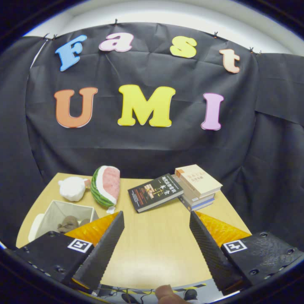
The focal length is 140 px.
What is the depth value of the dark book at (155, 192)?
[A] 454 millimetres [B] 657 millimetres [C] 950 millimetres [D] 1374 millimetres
[B]
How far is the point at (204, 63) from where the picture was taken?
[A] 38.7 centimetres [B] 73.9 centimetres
[B]
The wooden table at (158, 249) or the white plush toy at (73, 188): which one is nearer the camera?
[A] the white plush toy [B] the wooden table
[B]
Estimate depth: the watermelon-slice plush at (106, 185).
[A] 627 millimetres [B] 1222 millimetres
[A]
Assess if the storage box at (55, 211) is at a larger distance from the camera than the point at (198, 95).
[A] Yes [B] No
[B]
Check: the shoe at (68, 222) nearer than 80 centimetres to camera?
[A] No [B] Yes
[B]
